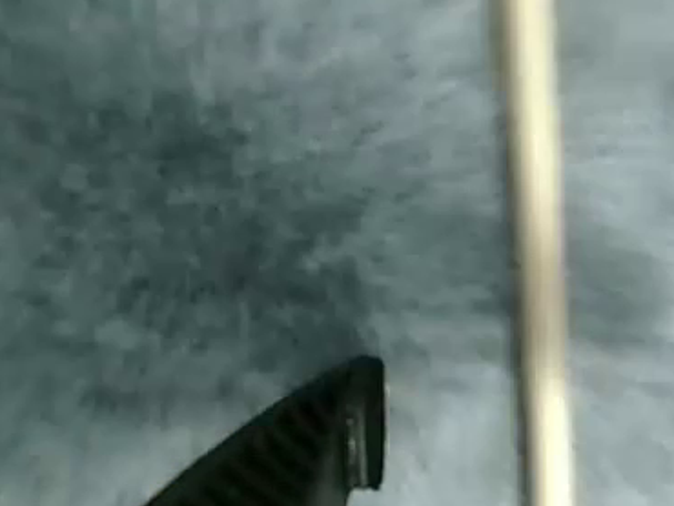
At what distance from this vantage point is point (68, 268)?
116 millimetres

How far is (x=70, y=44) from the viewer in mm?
113

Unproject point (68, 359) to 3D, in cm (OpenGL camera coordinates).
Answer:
(-3.6, -1.4, -11.8)

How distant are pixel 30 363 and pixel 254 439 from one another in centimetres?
3.4

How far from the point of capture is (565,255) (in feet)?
0.412

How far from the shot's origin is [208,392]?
0.121 metres

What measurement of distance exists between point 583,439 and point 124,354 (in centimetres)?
7.1

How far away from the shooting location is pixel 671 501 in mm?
134

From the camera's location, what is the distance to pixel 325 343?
122 millimetres

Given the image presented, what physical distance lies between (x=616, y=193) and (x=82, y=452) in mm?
87

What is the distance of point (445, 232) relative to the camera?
12.2cm

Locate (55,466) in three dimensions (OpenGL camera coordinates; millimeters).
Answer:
(-38, -29, -119)

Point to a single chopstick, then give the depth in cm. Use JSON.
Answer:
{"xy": [520, 59], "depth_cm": 11.9}

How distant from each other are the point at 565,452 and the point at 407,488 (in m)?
0.026

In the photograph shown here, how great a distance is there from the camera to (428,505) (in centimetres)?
12.8
